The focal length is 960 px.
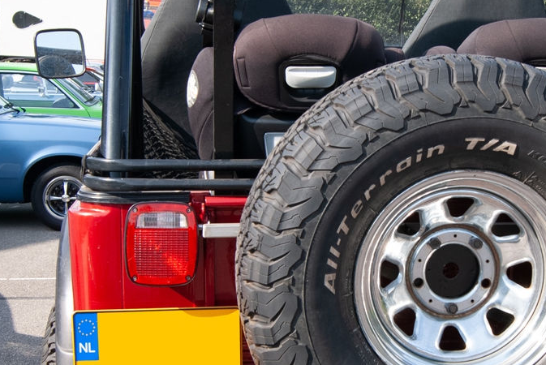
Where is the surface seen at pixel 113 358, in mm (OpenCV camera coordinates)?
(-397, 441, 2459)

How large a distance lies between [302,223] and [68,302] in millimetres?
868

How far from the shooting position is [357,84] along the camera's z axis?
2.23 meters

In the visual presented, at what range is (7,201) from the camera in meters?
9.53

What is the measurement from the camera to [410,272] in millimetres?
2317

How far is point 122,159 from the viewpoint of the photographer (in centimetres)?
276

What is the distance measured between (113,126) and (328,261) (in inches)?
38.5

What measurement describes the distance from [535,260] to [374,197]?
46cm

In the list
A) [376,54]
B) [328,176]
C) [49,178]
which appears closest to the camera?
[328,176]

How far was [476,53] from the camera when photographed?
305 centimetres

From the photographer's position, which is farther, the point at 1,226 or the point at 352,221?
the point at 1,226

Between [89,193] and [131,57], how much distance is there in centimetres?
60

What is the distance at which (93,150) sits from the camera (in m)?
3.32

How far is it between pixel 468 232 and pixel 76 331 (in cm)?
101

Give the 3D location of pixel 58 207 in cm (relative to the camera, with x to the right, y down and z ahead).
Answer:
(-207, 25, 965)

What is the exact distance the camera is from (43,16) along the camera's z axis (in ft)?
67.9

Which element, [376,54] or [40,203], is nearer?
[376,54]

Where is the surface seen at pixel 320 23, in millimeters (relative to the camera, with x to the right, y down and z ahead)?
(139, -456, 2776)

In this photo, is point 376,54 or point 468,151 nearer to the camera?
point 468,151

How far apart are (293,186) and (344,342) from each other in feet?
1.26

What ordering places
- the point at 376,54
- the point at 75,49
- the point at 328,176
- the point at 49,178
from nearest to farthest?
the point at 328,176, the point at 376,54, the point at 75,49, the point at 49,178

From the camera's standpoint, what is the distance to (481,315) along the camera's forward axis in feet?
7.72

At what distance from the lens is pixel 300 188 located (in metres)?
2.14
